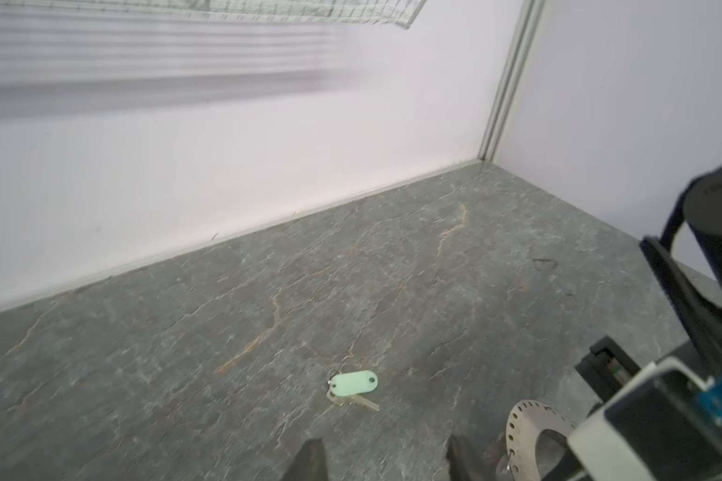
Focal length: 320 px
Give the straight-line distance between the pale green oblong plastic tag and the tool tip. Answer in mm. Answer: 235 millimeters.
